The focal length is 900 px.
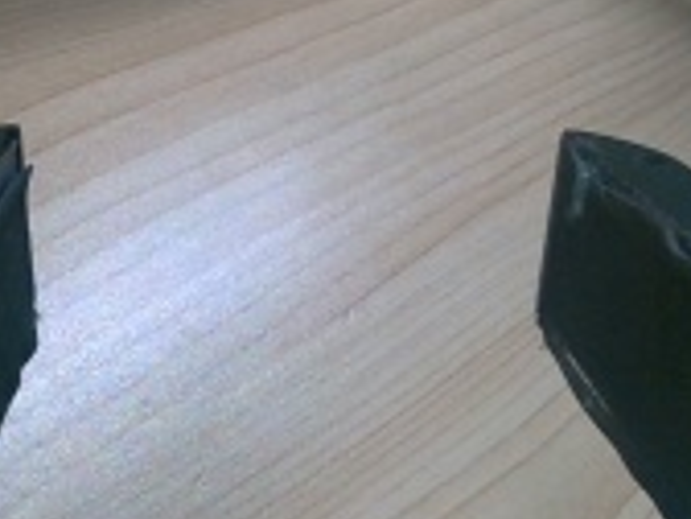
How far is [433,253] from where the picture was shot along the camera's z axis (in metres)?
0.212

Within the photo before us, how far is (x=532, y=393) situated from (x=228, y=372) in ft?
0.226

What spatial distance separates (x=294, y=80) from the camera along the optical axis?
0.224m

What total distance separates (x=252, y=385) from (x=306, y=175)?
0.057m

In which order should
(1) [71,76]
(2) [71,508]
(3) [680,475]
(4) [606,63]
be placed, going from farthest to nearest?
(4) [606,63]
(1) [71,76]
(2) [71,508]
(3) [680,475]

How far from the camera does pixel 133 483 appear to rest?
15.4cm

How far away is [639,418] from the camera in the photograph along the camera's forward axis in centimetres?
9.7

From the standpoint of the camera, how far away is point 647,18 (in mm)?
310

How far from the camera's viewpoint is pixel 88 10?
0.209 meters

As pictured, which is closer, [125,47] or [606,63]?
[125,47]

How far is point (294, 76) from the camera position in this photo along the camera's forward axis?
22.5 cm

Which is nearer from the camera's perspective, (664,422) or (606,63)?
(664,422)

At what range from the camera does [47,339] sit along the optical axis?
16.1 centimetres

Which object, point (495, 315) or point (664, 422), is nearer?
point (664, 422)

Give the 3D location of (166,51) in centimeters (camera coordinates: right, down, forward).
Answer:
(-4.4, -5.1, 21.2)

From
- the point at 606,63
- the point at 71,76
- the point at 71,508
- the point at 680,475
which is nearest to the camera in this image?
the point at 680,475

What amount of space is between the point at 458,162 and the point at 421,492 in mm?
90

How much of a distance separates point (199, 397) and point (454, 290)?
0.224 ft

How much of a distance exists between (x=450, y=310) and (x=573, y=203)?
10.0 centimetres

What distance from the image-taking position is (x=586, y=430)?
0.661 feet

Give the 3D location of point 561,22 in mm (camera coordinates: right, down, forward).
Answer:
(67, -75, 287)

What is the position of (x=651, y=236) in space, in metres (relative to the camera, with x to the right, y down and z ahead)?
(0.030, -0.002, 0.092)
